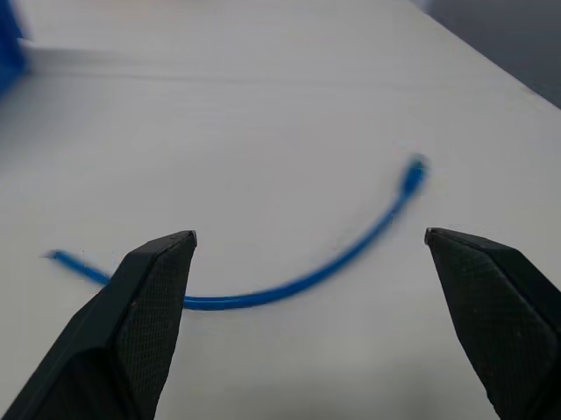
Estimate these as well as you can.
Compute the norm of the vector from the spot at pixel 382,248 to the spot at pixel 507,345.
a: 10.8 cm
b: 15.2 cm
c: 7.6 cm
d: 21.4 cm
a: 10.8 cm
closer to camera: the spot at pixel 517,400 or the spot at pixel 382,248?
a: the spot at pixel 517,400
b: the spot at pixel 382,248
a: the spot at pixel 517,400
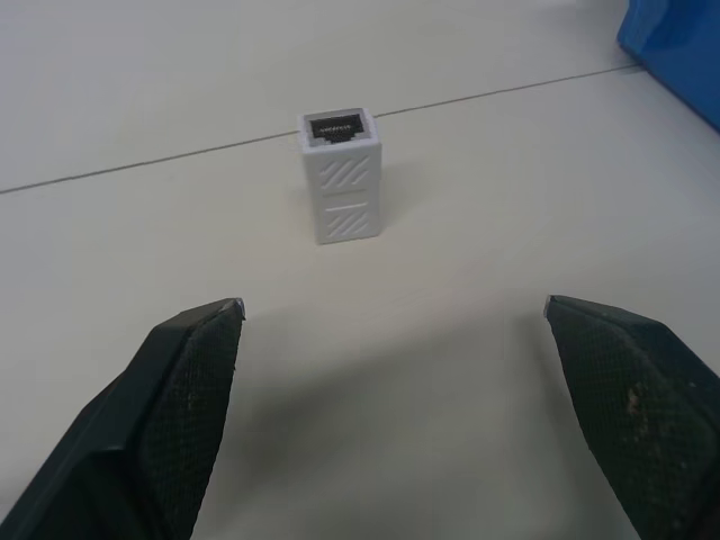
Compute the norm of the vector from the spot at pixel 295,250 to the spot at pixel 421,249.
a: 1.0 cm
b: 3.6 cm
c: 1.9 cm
b: 3.6 cm
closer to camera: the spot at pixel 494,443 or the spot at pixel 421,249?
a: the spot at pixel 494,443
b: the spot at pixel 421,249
a: the spot at pixel 494,443
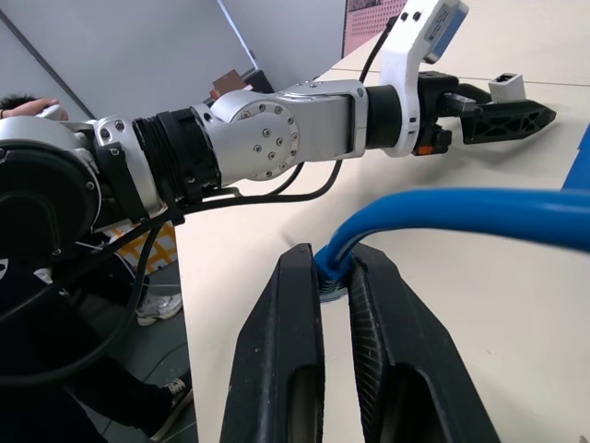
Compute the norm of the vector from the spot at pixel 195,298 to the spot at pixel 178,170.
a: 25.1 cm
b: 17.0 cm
b: 17.0 cm
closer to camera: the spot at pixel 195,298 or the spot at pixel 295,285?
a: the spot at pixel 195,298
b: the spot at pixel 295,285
b: the spot at pixel 295,285
